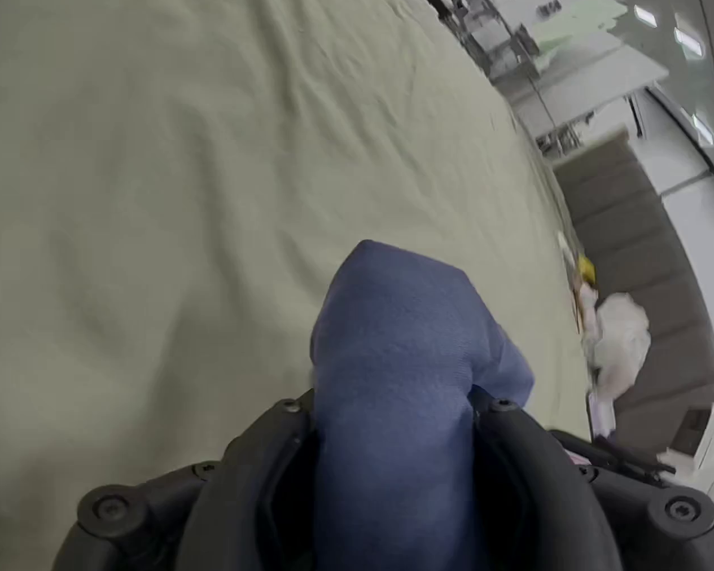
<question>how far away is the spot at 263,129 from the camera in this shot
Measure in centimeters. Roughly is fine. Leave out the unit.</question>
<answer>16</answer>
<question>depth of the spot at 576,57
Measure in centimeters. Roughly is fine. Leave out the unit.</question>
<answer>234</answer>
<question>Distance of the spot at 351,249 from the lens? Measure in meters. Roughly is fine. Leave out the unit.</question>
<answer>0.19</answer>
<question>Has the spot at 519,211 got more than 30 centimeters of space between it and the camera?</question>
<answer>yes</answer>
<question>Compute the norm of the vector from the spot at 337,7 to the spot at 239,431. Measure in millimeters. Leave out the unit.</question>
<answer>402</answer>
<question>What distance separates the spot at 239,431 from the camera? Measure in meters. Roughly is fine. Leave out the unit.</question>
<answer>0.12</answer>
